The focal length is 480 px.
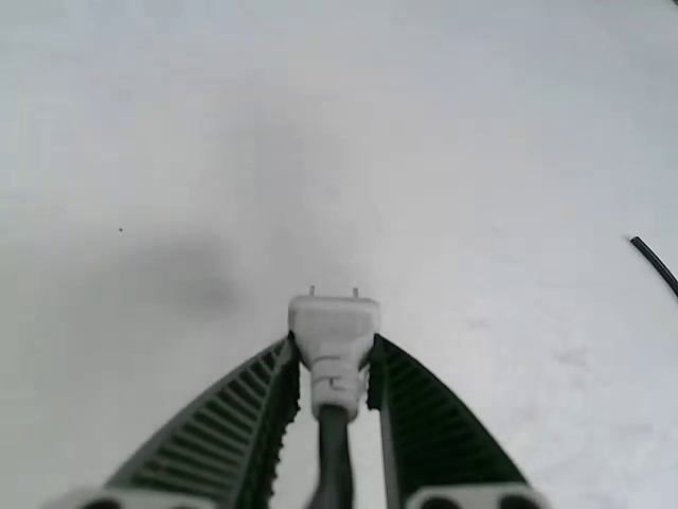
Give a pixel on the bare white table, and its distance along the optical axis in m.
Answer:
(213, 159), 0.195 m

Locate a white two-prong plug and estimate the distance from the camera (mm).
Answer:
(332, 321), 123 mm

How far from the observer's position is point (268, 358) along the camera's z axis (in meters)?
0.114

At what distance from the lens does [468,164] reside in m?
0.234

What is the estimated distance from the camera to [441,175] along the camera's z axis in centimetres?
22.7

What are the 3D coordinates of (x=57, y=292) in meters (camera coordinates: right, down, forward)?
(-0.089, 0.014, 0.160)

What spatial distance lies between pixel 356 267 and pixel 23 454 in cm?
12.5

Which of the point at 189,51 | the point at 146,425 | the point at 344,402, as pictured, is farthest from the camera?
the point at 189,51

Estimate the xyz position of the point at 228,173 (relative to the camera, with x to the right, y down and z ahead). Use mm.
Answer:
(-40, -31, 195)

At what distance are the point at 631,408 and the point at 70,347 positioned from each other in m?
0.231

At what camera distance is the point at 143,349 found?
16.0cm

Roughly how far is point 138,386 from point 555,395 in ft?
0.544

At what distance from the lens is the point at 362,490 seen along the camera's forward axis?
161 millimetres

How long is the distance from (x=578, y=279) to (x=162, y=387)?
0.627 feet

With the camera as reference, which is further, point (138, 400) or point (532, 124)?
point (532, 124)

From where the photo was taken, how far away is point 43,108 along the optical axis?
18.1 cm

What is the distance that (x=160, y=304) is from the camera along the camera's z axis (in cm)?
16.7

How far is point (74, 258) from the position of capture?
16.5cm

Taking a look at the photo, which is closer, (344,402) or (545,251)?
(344,402)
